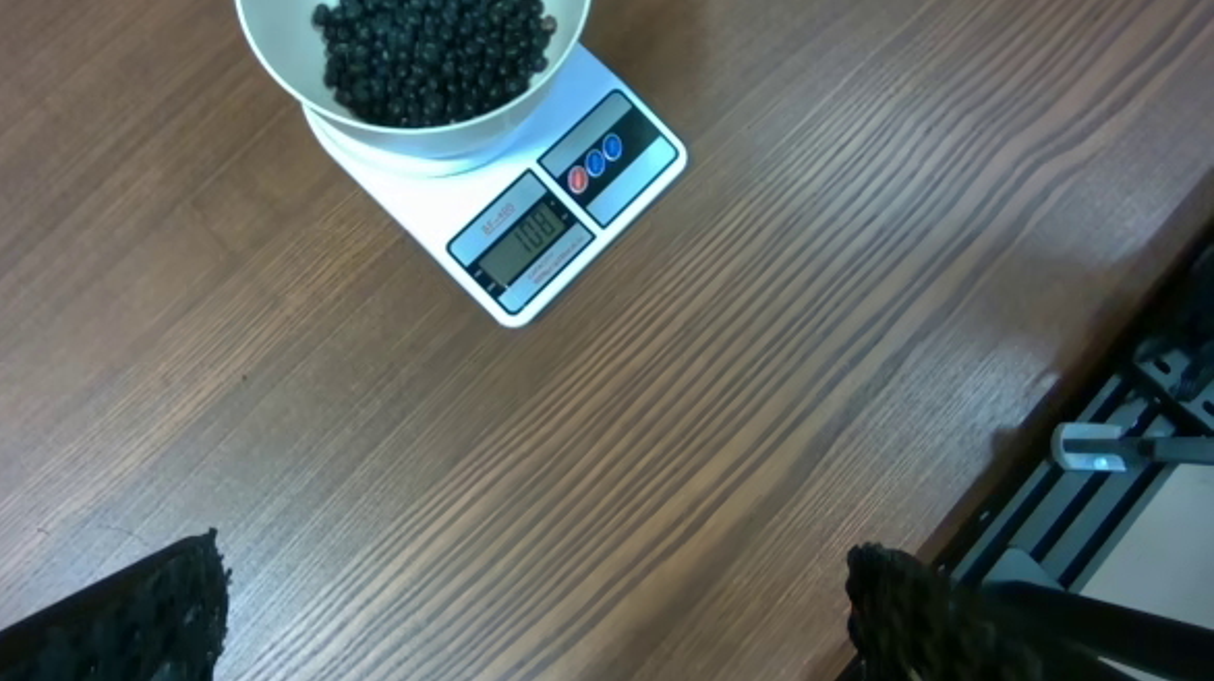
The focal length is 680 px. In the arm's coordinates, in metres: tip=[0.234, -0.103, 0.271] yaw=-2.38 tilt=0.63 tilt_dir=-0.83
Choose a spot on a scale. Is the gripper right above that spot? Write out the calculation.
Scale: pixel (516, 212)
Spot straight below the gripper: (541, 489)
Gap right in the image ≈ -0.016 m
Gap up in the image ≈ 0.153 m
Image right, in the arm's axes = (cos(yaw), sin(yaw)) = (cos(-2.38), sin(-2.38)) = (-0.724, -0.690)
Image up, in the arm's axes = (-sin(yaw), cos(yaw)) = (0.690, -0.724)
Move = gap right × image right + gap up × image up = -0.016 × (-0.724, -0.690) + 0.153 × (0.690, -0.724) = (0.117, -0.100) m
New position = tip + move = (0.234, -0.103) + (0.117, -0.100) = (0.351, -0.203) m
Length of the move = √(0.117² + (-0.100)²) = 0.154 m
Lined up (within 0.02 m)? 0.154 ≥ 0.02, so no
